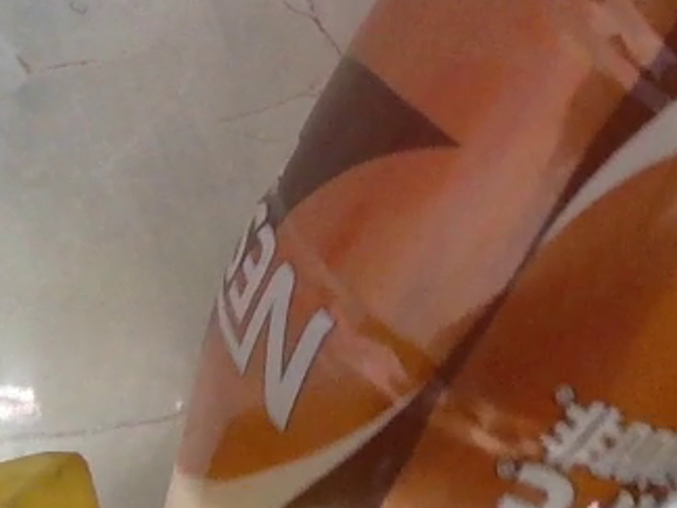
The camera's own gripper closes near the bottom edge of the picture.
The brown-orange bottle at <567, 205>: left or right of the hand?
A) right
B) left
A) right
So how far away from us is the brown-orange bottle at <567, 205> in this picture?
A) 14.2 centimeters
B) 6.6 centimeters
B) 6.6 centimeters
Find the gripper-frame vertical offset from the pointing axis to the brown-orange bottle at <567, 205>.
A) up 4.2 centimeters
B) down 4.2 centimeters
A) up 4.2 centimeters
